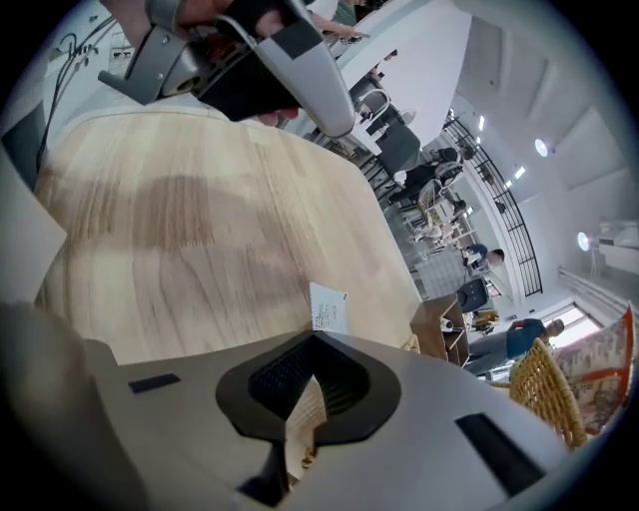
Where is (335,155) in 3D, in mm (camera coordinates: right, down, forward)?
(61, -321, 424)

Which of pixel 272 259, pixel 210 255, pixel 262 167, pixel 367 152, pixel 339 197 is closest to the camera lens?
pixel 210 255

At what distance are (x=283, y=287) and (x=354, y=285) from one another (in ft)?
0.405

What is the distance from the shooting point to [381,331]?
0.233 metres

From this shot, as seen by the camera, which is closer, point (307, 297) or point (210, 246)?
point (210, 246)

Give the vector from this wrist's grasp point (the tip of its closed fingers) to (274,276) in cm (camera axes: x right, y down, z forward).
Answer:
(-3.8, -3.2, 4.7)

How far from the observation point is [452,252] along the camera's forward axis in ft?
4.077

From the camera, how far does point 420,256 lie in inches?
99.39

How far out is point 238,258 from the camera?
0.136 meters

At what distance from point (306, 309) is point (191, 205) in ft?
0.536

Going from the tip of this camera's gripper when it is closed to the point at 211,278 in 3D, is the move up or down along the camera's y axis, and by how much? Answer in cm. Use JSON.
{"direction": "up", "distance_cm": 3.4}

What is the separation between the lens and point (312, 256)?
198mm

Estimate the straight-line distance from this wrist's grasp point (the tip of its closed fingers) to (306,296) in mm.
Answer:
63

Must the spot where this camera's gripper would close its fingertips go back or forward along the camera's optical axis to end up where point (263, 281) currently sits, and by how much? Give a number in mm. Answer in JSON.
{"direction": "forward", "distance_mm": 37}

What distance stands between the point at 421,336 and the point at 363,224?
303mm

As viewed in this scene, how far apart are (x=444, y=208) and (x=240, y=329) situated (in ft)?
9.542

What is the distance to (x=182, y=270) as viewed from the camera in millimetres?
100

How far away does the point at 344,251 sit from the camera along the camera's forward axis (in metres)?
0.250

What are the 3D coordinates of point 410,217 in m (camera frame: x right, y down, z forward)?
(1.673, -0.703, 2.387)

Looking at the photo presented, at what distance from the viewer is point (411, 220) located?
242.2 cm

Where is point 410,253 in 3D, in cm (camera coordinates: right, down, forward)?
(146.9, -5.5, 213.5)

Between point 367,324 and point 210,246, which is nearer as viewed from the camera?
point 210,246

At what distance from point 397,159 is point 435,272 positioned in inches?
47.83

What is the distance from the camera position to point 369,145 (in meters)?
0.893

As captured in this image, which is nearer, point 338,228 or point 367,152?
point 338,228

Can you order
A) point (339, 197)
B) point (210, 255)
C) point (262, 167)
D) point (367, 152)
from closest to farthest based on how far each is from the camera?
point (210, 255) → point (262, 167) → point (339, 197) → point (367, 152)
